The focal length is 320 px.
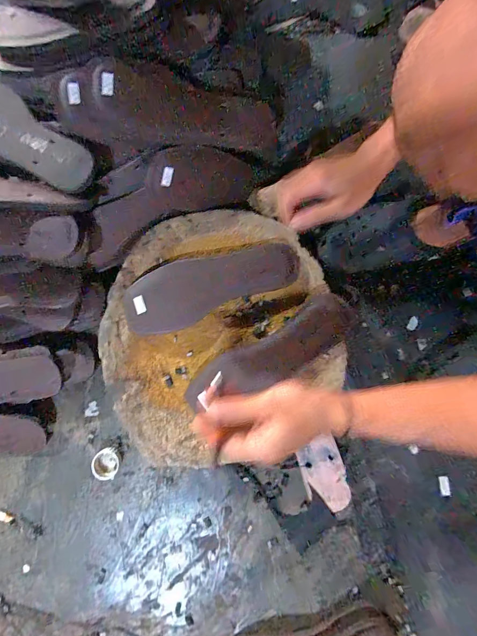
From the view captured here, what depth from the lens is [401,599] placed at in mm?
515

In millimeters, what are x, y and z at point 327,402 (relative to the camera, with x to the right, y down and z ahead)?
(87, 81, 345)

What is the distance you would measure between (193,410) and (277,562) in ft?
0.85

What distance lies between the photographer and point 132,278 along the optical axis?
0.47 meters

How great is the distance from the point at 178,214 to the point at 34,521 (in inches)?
21.02

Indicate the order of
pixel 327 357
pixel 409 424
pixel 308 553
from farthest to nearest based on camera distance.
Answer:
pixel 308 553
pixel 327 357
pixel 409 424

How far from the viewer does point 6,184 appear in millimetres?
398

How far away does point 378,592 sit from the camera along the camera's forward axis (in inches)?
20.42

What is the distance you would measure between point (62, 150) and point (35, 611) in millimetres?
677

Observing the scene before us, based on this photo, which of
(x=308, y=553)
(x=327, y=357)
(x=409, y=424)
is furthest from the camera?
(x=308, y=553)

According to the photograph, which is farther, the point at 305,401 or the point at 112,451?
the point at 112,451

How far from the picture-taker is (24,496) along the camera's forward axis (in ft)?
1.69

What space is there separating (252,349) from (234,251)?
0.15m

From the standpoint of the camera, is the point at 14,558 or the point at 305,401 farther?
the point at 14,558

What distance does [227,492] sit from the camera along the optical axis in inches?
20.87

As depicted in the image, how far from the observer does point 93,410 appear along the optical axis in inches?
20.71

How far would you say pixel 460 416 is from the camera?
1.041 feet

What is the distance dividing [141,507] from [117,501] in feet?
0.13

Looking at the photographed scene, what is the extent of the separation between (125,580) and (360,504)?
37.1cm

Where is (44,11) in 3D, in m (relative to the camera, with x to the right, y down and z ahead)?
(-0.238, -0.376, 0.331)

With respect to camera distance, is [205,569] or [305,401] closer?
[305,401]

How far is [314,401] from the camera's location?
34.6 centimetres

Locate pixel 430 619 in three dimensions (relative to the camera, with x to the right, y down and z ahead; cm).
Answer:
(25.3, 40.0, 51.0)
